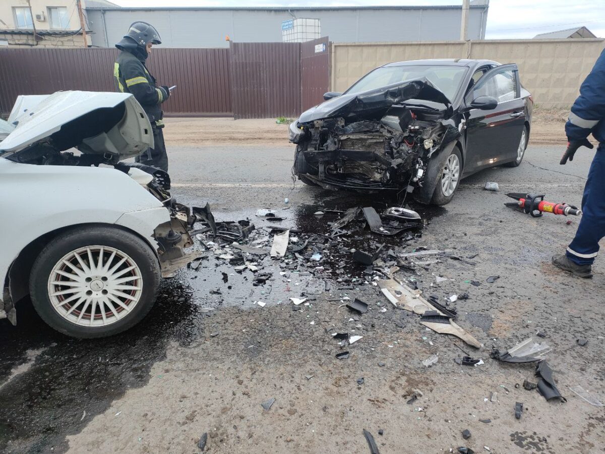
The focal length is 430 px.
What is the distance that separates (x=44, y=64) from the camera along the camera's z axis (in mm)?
17188

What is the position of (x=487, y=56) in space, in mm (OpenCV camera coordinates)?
(6684, -6155, 15500)

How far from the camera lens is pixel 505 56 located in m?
15.6

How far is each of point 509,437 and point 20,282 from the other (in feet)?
9.79

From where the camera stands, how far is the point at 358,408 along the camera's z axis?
231 cm

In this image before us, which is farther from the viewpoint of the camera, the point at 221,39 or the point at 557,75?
the point at 221,39

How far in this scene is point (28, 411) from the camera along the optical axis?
2291 mm

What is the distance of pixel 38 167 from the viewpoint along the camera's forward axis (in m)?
2.74

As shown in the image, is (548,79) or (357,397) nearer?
(357,397)

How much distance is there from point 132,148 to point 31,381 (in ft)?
6.18

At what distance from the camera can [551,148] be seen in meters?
10.1

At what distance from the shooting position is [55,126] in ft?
8.98

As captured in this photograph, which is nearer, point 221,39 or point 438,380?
point 438,380

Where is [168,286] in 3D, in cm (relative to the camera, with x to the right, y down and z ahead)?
(-116, 51, 369)

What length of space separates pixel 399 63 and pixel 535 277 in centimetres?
439

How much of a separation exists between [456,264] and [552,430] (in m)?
2.04

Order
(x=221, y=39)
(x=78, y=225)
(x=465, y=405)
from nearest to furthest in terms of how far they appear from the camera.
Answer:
(x=465, y=405) → (x=78, y=225) → (x=221, y=39)

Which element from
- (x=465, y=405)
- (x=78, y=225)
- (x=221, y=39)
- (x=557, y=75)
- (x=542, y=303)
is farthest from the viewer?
(x=221, y=39)

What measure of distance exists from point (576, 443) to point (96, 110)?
3.37m

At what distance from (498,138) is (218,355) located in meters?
5.67

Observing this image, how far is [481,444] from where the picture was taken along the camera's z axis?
6.83 ft

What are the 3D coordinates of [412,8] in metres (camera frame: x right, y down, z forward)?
(8.44, -16.83, 33.00)

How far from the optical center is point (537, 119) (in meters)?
14.7
